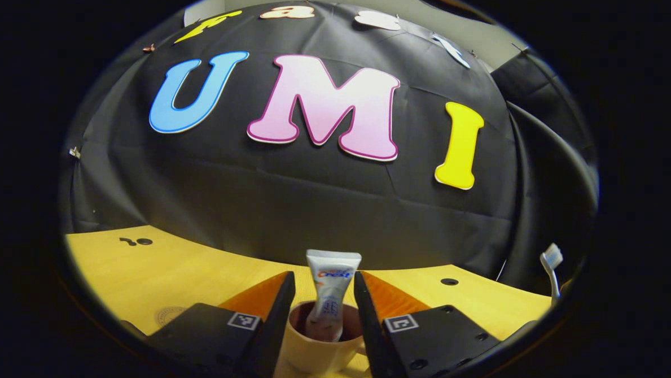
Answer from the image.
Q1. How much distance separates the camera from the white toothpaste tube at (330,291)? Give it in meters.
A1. Close to 0.140 meters.

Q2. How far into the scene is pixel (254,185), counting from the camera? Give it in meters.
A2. Approximately 0.396 meters.

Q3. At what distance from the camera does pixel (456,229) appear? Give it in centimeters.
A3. It's about 47.8 centimeters away.

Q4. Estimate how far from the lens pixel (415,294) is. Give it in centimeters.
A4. 31.7 centimeters.

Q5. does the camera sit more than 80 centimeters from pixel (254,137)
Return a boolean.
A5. False

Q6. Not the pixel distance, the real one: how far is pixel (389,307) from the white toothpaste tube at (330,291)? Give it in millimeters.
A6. Close to 75 millimeters.

